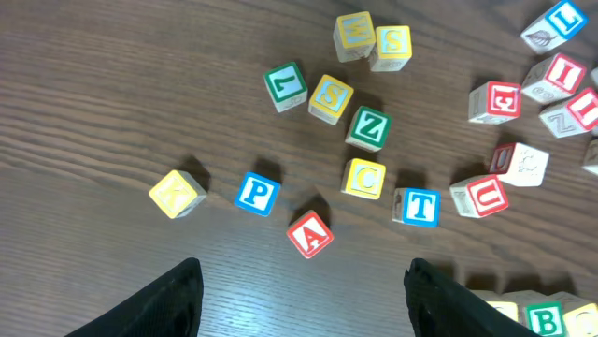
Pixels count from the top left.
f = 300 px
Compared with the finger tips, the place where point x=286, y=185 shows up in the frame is higher.
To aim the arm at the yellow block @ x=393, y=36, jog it 8.3 cm to the right and 6.0 cm up.
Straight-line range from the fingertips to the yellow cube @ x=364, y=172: 17.5 cm.
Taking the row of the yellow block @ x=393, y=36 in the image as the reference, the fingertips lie below it.
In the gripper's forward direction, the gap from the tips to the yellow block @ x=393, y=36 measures 22.3 cm.
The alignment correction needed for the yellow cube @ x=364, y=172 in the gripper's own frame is 5.5 cm to the right and 4.5 cm down.
